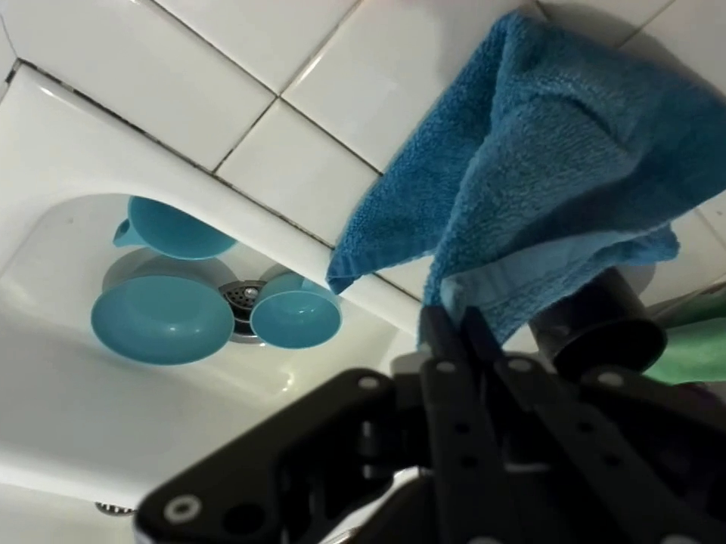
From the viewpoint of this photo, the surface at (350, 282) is 34 centimeters away.
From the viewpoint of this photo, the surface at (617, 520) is 8 centimeters away.
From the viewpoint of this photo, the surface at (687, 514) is 7 centimeters away.
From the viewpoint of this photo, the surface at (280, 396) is 76 centimeters away.
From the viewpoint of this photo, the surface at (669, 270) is 40 centimeters away.
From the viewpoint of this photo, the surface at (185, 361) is 64 centimeters away.
